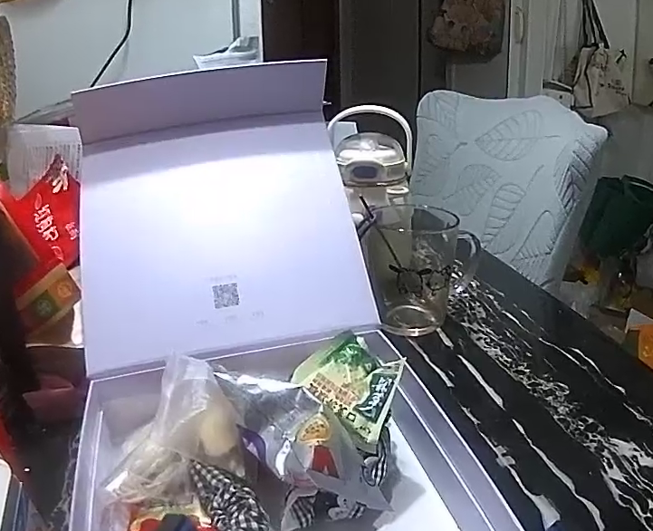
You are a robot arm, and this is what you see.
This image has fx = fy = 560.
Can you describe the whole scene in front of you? I see an open pale box holding several snack packets and bags on a dark, marble-patterned table. A clear glass mug and a bottle with a carrying handle stand beside it. Behind the table are a chair with a leaf-patterned cover and some household clutter.
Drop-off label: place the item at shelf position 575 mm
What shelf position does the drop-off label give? 575 mm
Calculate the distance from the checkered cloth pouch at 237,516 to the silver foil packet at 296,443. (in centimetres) 5.5 centimetres
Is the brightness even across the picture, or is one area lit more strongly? Uneven, with a bright glare on the inside of the lid
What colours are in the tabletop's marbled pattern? Black and white
